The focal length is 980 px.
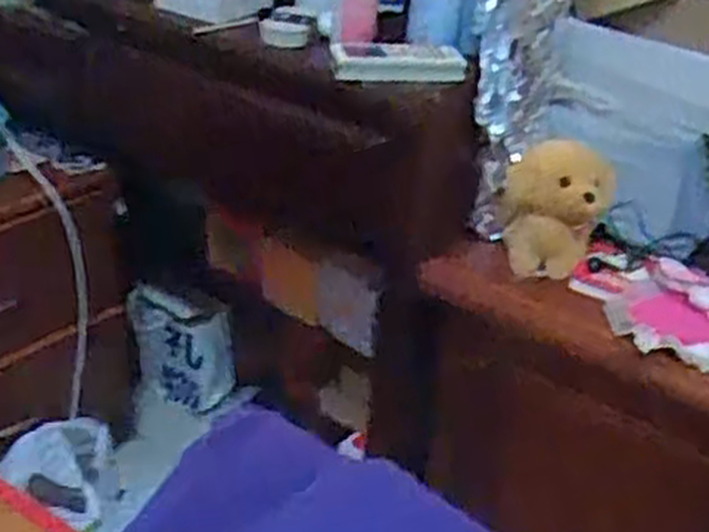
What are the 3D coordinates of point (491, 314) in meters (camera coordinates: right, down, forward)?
(0.129, 0.046, 0.929)

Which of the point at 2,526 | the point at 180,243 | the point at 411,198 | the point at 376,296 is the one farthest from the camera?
the point at 180,243

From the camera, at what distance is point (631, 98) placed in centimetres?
96.5

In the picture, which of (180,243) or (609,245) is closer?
(609,245)

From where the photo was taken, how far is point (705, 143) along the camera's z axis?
3.178 feet

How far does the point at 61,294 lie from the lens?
1.215 metres

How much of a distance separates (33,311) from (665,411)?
0.753m

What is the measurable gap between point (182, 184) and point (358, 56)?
1.478 ft

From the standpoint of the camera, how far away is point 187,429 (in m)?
1.590

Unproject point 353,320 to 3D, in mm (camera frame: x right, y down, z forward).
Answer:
(-2, 67, 1201)

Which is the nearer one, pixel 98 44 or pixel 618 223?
pixel 618 223

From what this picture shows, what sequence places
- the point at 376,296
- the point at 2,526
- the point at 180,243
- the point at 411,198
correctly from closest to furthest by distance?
1. the point at 2,526
2. the point at 411,198
3. the point at 376,296
4. the point at 180,243

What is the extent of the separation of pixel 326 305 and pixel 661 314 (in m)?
0.441

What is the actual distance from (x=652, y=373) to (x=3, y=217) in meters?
0.745

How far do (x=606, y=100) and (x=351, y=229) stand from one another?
29.0 cm

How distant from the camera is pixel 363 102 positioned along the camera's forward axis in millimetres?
910

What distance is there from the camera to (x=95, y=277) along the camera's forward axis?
4.627ft

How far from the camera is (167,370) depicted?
60.53 inches

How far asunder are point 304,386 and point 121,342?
317 mm

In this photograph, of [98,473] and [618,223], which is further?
[98,473]

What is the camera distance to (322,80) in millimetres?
912

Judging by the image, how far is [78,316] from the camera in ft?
4.109

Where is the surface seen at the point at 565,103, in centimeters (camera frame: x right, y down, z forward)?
(20.5, -15.8, 96.9)
